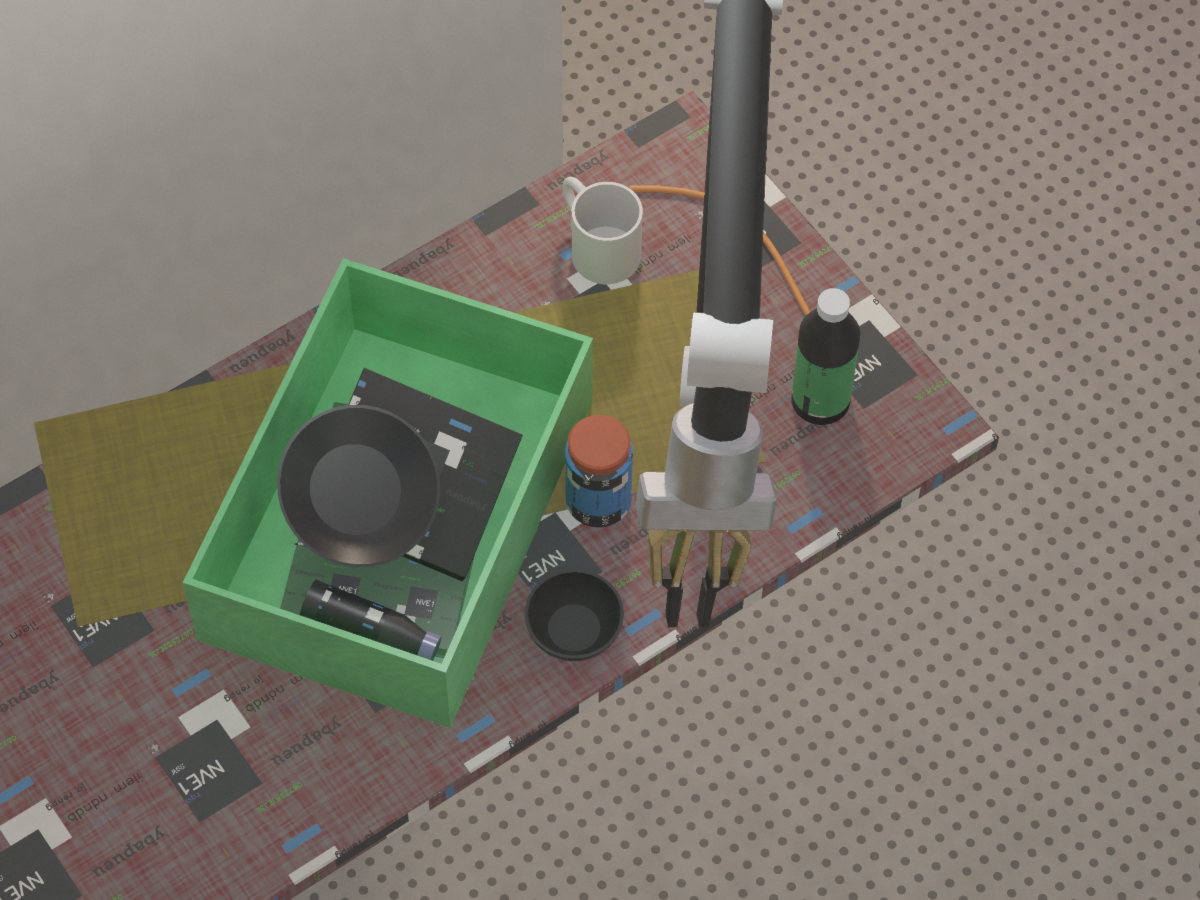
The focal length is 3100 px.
The point at (972,205) sits deeper in the scene than the point at (393,582), by 127 cm.
The distance between the camera and the plate at (358,486) comes out to 292 cm.
The point at (1042,208) sits 423 cm from the camera.
The camera sees the point at (916,14) at a depth of 439 cm.
The photo places the bowl at (574,615) at a depth of 296 cm.
